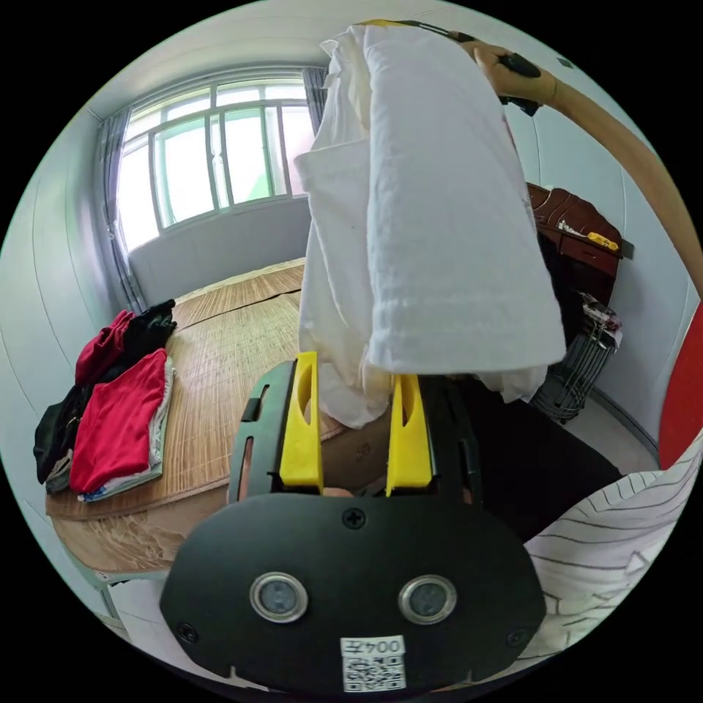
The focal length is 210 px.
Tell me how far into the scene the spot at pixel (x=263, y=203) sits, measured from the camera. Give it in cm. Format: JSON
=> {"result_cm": 201.9}
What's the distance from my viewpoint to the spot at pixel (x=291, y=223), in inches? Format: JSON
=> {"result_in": 90.5}
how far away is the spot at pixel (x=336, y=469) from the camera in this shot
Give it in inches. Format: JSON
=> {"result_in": 13.9}
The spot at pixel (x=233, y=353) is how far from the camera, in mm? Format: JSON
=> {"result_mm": 605}
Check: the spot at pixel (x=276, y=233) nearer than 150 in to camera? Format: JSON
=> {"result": true}
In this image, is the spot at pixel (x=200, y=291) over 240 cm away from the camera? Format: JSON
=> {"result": false}
